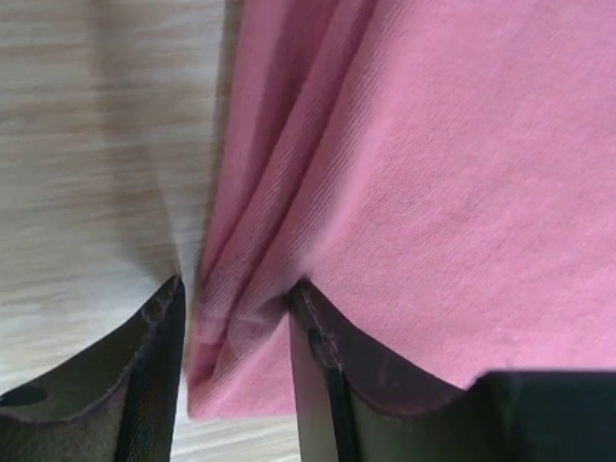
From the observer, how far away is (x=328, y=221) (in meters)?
0.14

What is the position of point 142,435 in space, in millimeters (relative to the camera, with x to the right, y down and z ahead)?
(-24, 30, 82)

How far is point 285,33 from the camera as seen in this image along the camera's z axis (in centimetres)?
11.8

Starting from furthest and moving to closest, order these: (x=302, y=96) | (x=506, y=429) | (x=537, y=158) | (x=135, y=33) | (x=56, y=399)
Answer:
1. (x=537, y=158)
2. (x=302, y=96)
3. (x=135, y=33)
4. (x=56, y=399)
5. (x=506, y=429)

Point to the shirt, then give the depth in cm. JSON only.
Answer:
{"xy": [481, 88], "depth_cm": 14.1}

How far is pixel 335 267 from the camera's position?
6.34 inches

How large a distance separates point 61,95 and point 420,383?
0.09 m

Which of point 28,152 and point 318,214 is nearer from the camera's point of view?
point 28,152

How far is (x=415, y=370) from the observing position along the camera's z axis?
87mm

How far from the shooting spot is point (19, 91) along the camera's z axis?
105 millimetres

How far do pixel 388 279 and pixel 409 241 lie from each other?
1.4 cm

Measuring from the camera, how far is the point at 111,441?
2.48 inches

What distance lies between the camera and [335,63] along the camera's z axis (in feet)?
0.41

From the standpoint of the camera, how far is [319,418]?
9.0cm

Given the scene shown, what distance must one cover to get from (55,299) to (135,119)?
0.05m

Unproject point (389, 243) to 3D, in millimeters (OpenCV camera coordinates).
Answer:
(23, 3, 163)

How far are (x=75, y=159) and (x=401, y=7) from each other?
7.7 centimetres
